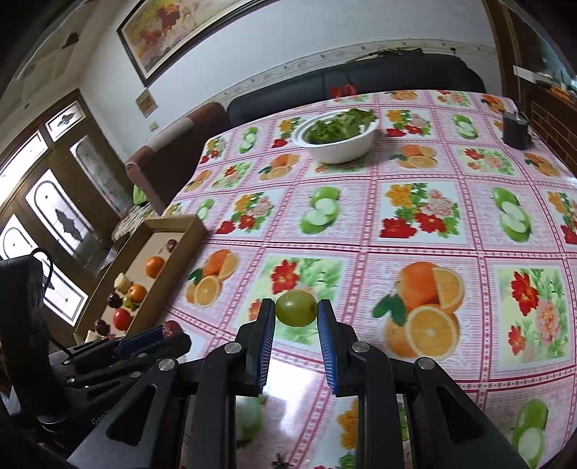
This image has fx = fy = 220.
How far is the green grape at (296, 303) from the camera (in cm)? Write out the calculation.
Real span ~ 2.2 cm
Opposite edges: (296, 289), (296, 327)
Span in the image = 327 - 289 = 38 px
Depth = focal length * real span / span in the image = 220 * 2.2 / 38 = 12.7 cm
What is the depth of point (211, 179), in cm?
49.2
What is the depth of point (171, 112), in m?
1.768
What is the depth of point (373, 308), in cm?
17.5
